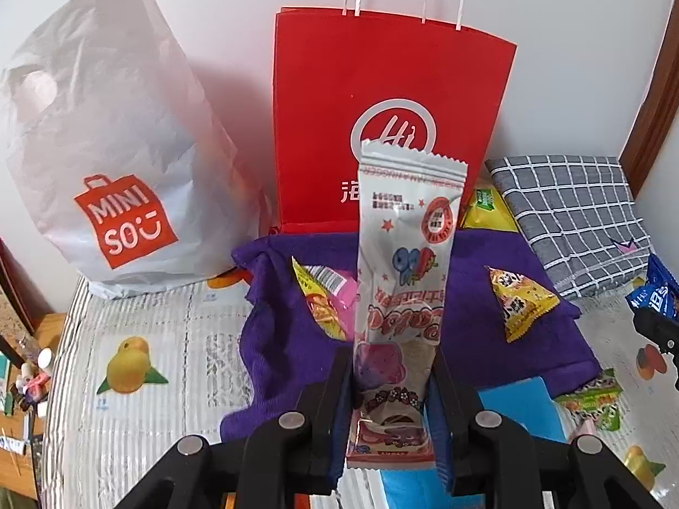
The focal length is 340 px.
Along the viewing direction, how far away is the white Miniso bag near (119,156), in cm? about 18.9 cm
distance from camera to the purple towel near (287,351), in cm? about 29.8 cm
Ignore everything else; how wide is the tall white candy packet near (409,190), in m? about 0.024 m
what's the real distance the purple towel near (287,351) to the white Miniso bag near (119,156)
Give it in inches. about 9.0 in
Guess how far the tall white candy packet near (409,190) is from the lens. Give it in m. about 0.084 m
